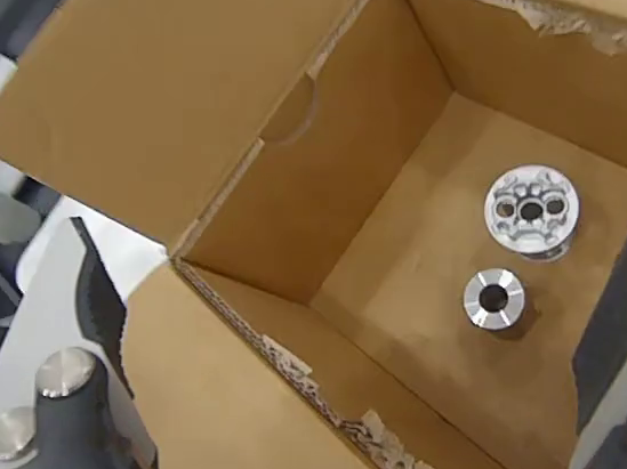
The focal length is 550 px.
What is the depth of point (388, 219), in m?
0.449
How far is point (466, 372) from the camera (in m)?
0.379
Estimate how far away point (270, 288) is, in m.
0.405
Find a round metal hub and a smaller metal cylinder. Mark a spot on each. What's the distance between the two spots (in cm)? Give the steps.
Round metal hub: pixel (531, 207), depth ≈ 35.0 cm
Smaller metal cylinder: pixel (496, 302), depth ≈ 35.1 cm
Gap across the image ≈ 6.5 cm
Depth gap = 35.1 − 35.0 = 0.1 cm
Total distance = √(gap across the image² + depth gap²) = √(6.5² + 0.1²) = 6.5 cm
